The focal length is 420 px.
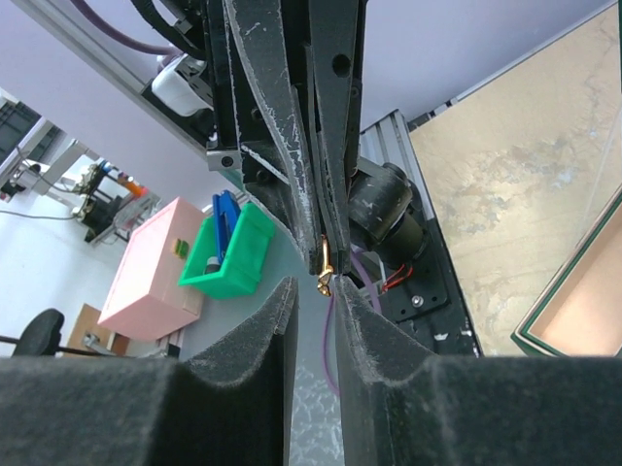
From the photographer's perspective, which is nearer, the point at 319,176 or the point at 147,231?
the point at 319,176

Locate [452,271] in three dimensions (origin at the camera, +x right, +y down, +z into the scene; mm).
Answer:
(166, 45, 493)

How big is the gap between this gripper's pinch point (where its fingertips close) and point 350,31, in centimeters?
10.0

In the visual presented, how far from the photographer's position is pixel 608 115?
1.538 feet

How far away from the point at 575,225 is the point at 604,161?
8.2 centimetres

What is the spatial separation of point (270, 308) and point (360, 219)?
339 millimetres

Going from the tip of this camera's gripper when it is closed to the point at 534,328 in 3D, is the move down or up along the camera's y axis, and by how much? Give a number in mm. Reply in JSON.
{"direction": "down", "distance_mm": 62}

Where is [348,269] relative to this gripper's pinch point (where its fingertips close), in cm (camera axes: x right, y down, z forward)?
(1.2, -0.4, 0.6)

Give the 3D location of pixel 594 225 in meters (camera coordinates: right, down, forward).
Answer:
(0.240, -0.006, 0.350)

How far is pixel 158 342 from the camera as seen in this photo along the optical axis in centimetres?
83.5

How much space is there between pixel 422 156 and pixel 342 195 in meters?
0.514

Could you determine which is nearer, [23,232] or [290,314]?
[290,314]

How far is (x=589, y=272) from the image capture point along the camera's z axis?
35.2 centimetres

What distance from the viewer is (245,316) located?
0.694 m

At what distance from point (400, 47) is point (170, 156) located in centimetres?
47.7

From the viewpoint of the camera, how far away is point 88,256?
2.641m

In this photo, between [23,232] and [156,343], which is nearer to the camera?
[156,343]

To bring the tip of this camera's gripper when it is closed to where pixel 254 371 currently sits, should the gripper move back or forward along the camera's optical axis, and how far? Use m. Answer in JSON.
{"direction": "back", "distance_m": 0.083}

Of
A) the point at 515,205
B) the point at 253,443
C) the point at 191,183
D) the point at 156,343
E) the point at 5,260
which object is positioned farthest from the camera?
the point at 5,260

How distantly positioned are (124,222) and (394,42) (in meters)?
1.256

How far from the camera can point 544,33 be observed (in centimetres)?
62.8

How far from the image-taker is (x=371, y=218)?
1.445 ft

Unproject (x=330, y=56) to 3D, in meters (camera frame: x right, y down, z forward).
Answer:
(0.008, -0.069, 0.167)

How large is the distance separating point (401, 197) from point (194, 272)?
45.0cm

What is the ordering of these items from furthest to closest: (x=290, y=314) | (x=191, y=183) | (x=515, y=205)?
(x=191, y=183), (x=515, y=205), (x=290, y=314)

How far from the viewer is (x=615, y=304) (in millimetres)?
325

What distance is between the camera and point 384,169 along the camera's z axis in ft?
1.480
